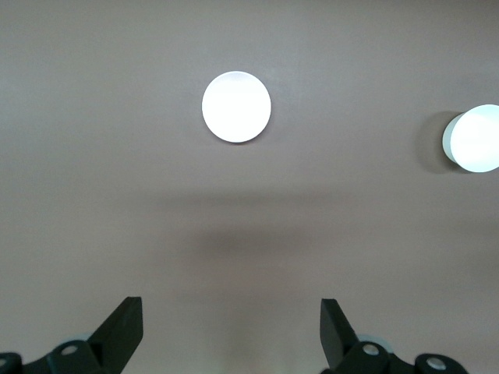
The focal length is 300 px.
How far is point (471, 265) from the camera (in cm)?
62.3
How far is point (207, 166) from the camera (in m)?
0.59
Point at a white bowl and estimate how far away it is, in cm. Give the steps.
Position in the image: (475, 138)
Edge pixels: (470, 110), (470, 171)
Size in the image = 171 - 110 = 61 px
Physical size: about 11.4 cm
Distance from the camera = focal length * physical size / size in the image = 300 * 11.4 / 61 = 56.1 cm
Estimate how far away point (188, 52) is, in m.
0.55
